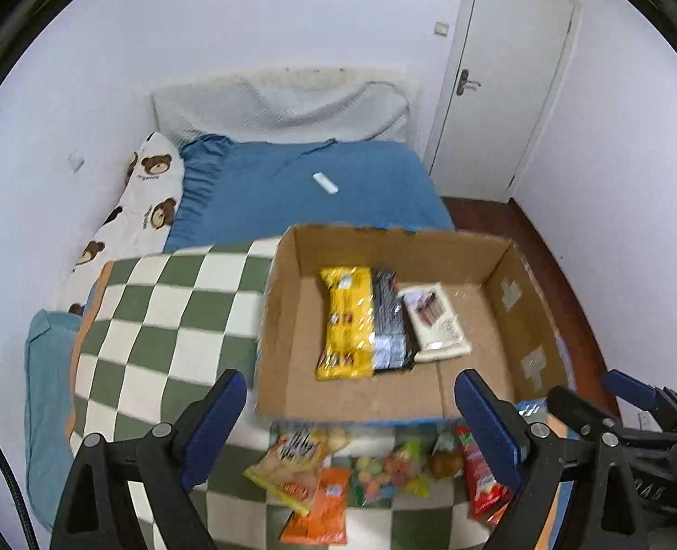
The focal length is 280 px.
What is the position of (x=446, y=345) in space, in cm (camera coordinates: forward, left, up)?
(33.9, -14.1, -9.2)

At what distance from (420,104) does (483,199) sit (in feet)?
3.557

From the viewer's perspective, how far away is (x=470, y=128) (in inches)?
62.29

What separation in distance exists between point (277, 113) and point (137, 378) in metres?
1.470

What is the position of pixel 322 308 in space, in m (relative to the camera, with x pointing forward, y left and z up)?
(0.398, 0.023, -0.048)

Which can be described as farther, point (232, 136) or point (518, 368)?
point (232, 136)

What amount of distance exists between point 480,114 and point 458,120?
181mm

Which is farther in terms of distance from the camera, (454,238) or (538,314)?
(454,238)

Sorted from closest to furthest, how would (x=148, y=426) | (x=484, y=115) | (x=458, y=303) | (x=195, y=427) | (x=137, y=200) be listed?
(x=195, y=427)
(x=148, y=426)
(x=458, y=303)
(x=137, y=200)
(x=484, y=115)

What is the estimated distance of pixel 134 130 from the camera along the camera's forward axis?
1.035 m

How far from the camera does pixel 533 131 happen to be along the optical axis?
1559mm

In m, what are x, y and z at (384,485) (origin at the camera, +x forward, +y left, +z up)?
(0.255, -0.052, -0.243)

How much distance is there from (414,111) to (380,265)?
4.722ft

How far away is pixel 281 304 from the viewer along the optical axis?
0.333m

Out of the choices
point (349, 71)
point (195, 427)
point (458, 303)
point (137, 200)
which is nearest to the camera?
point (195, 427)

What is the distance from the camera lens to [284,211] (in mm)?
1091

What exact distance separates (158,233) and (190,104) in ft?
2.806

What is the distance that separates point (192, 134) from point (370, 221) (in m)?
1.194

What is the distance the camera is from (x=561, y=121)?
4.314 ft

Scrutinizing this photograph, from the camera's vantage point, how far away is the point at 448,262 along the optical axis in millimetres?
405

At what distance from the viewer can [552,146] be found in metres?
1.475

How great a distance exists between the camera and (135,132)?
1046 millimetres

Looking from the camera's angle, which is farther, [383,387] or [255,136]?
[255,136]
